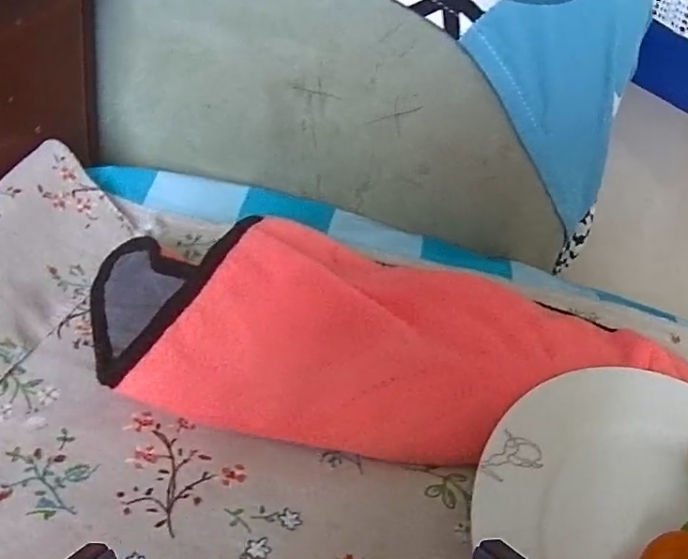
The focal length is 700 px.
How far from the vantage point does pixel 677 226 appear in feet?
3.823

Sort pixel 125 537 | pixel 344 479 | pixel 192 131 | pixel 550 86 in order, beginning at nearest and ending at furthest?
pixel 125 537 → pixel 344 479 → pixel 550 86 → pixel 192 131

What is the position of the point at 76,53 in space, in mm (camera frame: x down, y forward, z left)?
(-143, 392, 159)

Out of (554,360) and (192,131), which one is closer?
(554,360)

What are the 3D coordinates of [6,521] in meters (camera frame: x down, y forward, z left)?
(0.090, 0.235, 0.130)

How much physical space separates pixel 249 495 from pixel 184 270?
0.104m

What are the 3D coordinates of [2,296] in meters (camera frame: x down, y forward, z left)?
(0.004, 0.309, 0.163)

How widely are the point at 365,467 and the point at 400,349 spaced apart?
0.177 feet

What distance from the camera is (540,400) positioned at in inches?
12.08

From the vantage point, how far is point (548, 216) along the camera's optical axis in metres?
0.411

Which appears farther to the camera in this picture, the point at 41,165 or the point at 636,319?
the point at 636,319

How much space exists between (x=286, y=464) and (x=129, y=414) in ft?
0.233

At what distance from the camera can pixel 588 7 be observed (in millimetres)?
328

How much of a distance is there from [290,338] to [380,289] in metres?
0.059

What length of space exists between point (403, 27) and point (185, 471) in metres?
0.252

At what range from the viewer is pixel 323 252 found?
36.3 centimetres

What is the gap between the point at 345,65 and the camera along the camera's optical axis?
387 mm

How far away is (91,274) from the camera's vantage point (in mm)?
355

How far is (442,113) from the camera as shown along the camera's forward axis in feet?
1.270

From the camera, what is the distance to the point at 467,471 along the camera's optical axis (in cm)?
29.2

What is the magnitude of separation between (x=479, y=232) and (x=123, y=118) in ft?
0.799

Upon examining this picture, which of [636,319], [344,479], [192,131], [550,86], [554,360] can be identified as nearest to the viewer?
[344,479]

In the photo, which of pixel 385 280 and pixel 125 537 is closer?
pixel 125 537
